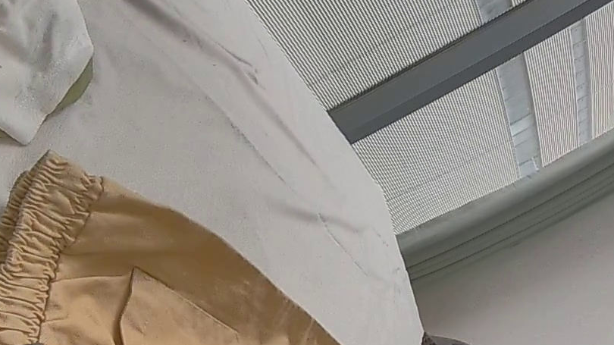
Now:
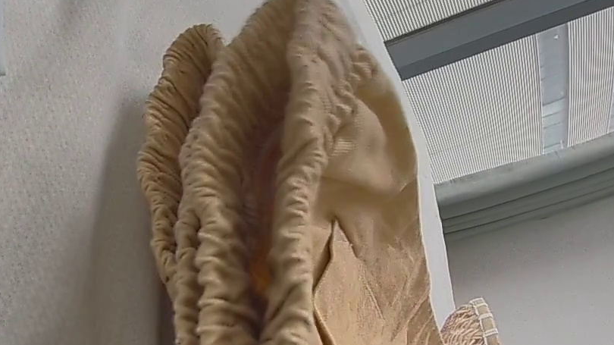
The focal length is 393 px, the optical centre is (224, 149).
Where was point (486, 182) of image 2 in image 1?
[450, 223]
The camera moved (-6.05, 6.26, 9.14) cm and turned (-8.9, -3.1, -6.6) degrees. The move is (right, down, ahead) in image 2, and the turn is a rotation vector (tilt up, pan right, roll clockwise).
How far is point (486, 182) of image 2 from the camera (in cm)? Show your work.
In image 1: (450, 223)
Lens distortion: too large to triangulate
Depth ≈ 153.7 cm
